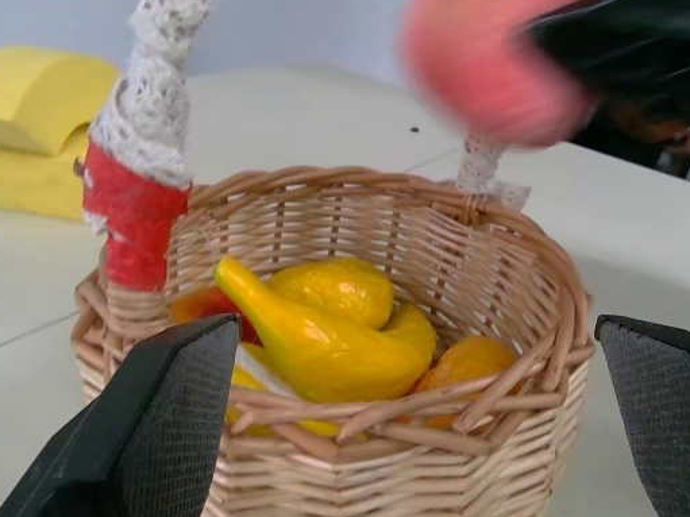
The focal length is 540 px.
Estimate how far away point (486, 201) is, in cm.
26.5
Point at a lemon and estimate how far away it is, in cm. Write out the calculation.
Location: (334, 289)
Edge pixels: (290, 267), (393, 304)
Apparent size = √((393 − 290)² + (304 − 267)²) = 109 px
Real size ≈ 5.5 cm
Distance from the camera = focal length × real size / apparent size = 540 × 5.5 / 109 = 27.2 cm
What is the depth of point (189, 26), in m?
0.123
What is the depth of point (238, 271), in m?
0.206
